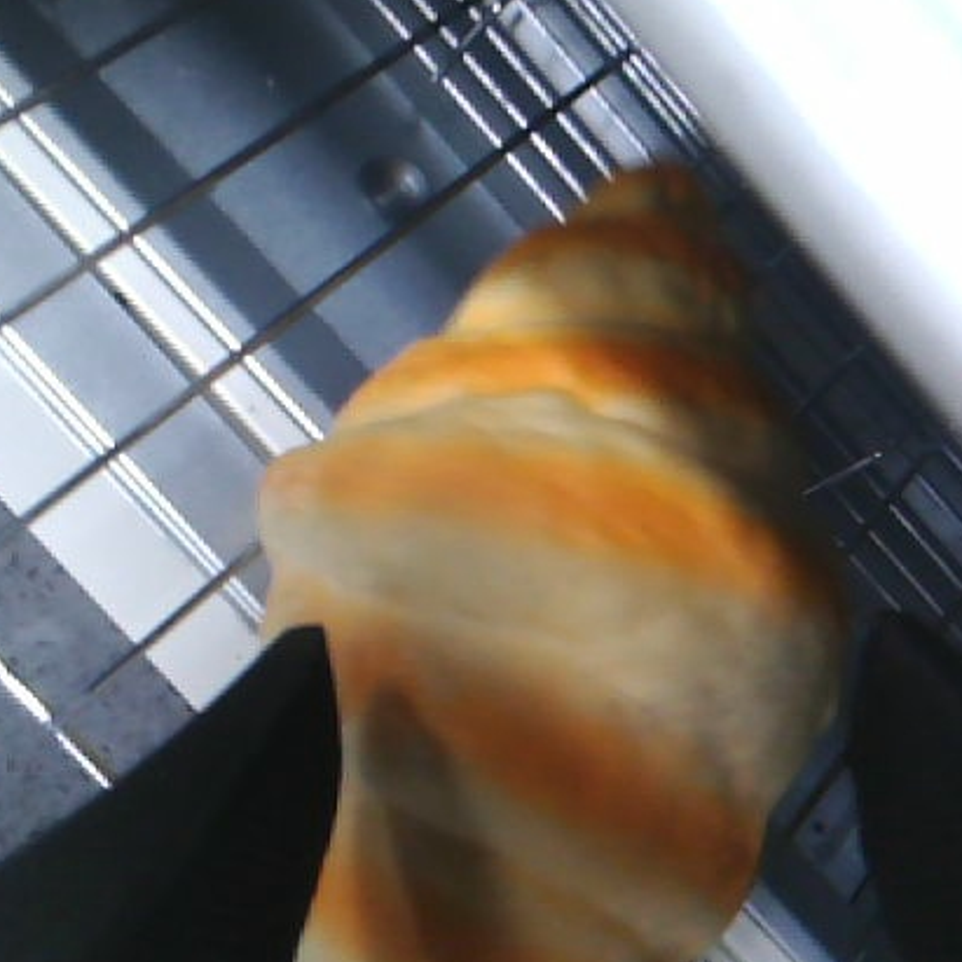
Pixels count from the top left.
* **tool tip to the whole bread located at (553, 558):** 0.7 in
